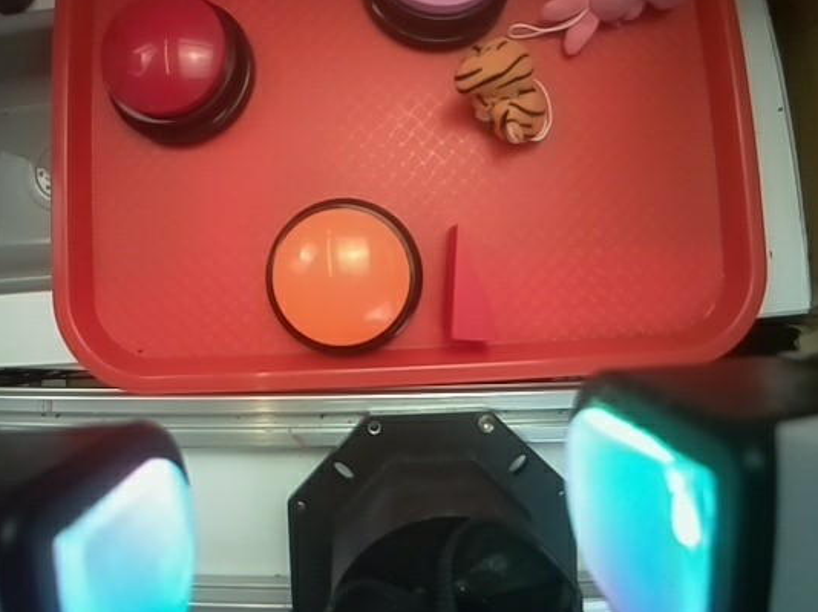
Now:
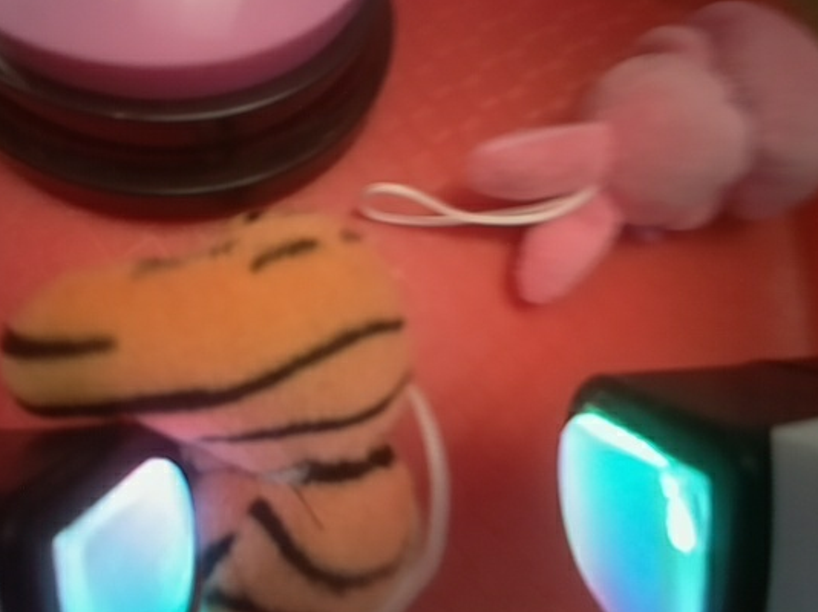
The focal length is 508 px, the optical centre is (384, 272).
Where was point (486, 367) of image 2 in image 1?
[558, 81]
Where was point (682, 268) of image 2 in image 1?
[639, 35]
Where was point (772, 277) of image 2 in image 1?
[688, 32]
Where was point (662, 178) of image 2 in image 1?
[608, 1]
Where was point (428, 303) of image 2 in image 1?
[535, 63]
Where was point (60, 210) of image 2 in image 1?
[417, 53]
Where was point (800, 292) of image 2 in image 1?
[702, 37]
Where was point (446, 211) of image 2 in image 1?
[537, 30]
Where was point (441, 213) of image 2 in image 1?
[536, 31]
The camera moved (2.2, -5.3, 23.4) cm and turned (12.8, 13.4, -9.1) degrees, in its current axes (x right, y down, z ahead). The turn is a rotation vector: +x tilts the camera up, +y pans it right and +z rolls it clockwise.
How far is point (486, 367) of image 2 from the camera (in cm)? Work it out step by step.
Match in image 1: (558, 81)
Lens distortion: small
Without the rotation = (558, 81) rotated by (-12.8, -13.4, 9.1) degrees = (444, 226)
Parallax in y = 226 - 367 = -141 px
Pixels from centre = 226 - 272 = -46 px
Depth = (focal length × move down - pixels from centre × move ahead) / parallax = (508 × (-5.3) - (-46) × 23.4) / (-141) = (-2692.4 - (-1076.4)) / (-141) = -1616 / (-141) = 11.5 cm
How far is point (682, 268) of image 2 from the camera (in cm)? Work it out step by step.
Match in image 1: (639, 35)
Lens distortion: too large to triangulate
Depth ≈ 12.7 cm
